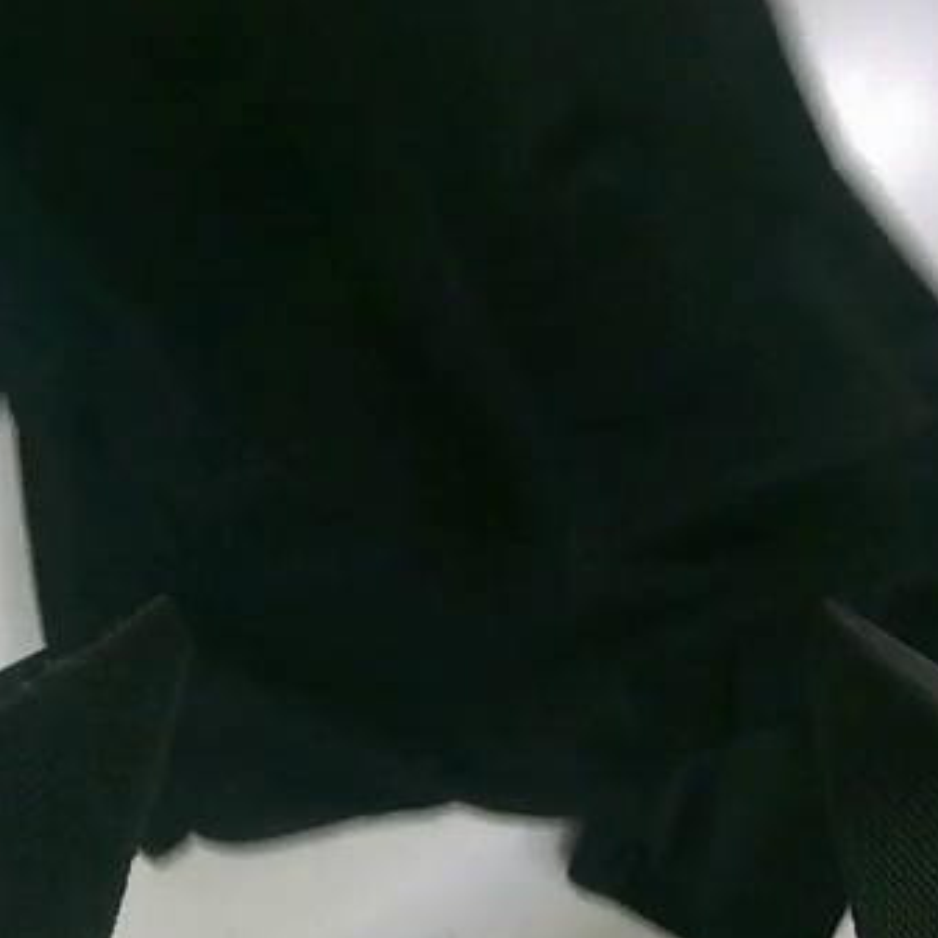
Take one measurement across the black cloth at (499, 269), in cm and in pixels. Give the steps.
Real size ≈ 19.8 cm
Opposite edges: (31, 536), (803, 98)
Size in the image = √((803 - 31)² + (536 - 98)²) = 888 px
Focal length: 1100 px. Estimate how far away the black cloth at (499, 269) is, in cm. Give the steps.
Depth = focal length · real size / size in the image = 1100 · 19.8 / 888 = 24.5 cm
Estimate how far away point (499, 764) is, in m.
0.31
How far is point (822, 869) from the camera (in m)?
0.39
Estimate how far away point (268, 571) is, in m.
0.25
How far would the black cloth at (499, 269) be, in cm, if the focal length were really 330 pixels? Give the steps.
Depth = focal length · real size / size in the image = 330 · 19.8 / 888 = 7.4 cm
